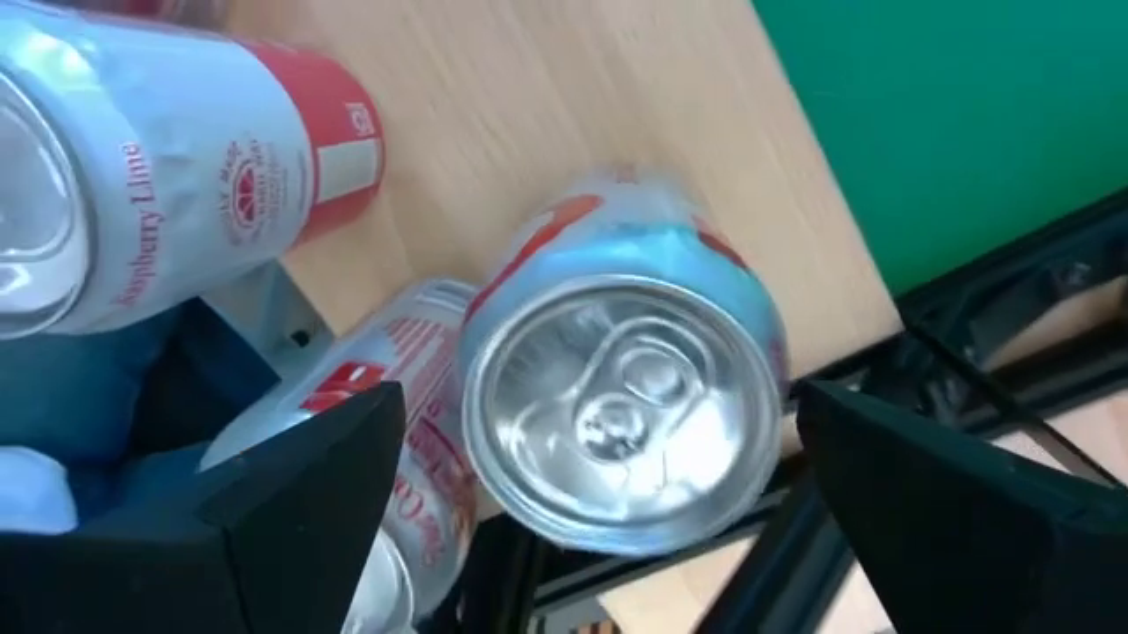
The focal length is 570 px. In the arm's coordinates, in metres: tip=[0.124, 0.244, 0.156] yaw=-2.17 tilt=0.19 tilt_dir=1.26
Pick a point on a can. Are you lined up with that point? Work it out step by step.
Can: at (621, 409)
Spot straight below the gripper: (618, 416)
Offset right in the image ≈ 0.000 m
Offset up in the image ≈ 0.006 m
Image right, in the arm's axes = (cos(yaw), sin(yaw)) = (cos(-2.17), sin(-2.17)) = (-0.564, -0.826)
Image up, in the arm's axes = (-sin(yaw), cos(yaw)) = (0.826, -0.564)
Move = offset right × image right + offset up × image up = 0.000 × (-0.564, -0.826) + 0.006 × (0.826, -0.564) = (0.005, -0.003) m
Target = tip + move = (0.124, 0.244) + (0.005, -0.003) = (0.129, 0.241) m
Length of the move = √(0.005² + (-0.003)²) = 0.006 m
Lined up (within 0.02 m)? 0.006 < 0.02, so yes
